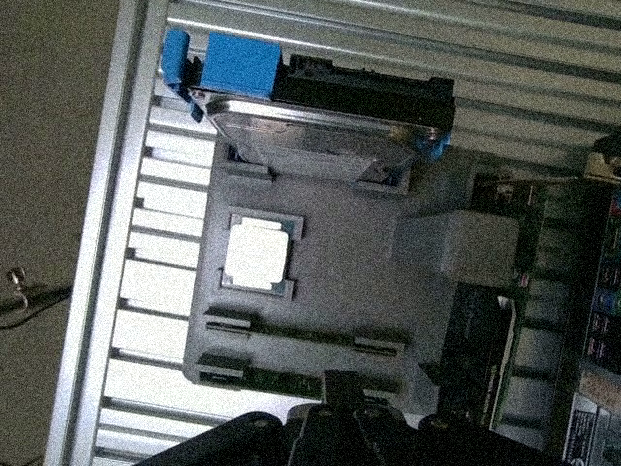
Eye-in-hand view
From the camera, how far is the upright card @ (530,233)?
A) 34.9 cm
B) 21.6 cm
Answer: B
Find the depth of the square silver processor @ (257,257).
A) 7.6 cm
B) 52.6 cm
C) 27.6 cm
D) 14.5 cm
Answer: C
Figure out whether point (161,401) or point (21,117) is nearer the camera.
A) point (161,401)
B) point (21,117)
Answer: A
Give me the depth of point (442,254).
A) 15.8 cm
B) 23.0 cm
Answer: A
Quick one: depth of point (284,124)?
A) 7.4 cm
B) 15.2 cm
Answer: B
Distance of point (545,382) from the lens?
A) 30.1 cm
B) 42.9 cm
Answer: A
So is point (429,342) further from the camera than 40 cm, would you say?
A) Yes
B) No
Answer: B
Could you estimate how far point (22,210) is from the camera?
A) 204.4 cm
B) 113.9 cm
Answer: B
